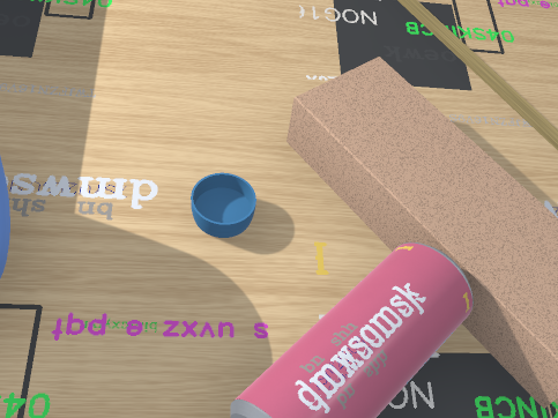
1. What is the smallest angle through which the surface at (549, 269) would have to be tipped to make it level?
0 deg
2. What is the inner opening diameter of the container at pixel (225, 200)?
3 cm
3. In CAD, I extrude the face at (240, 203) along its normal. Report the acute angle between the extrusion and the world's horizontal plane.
89 deg
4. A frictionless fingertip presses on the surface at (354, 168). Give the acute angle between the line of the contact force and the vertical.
89 deg
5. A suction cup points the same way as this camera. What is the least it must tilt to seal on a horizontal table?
37 deg
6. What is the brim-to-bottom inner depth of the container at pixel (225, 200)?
1 cm
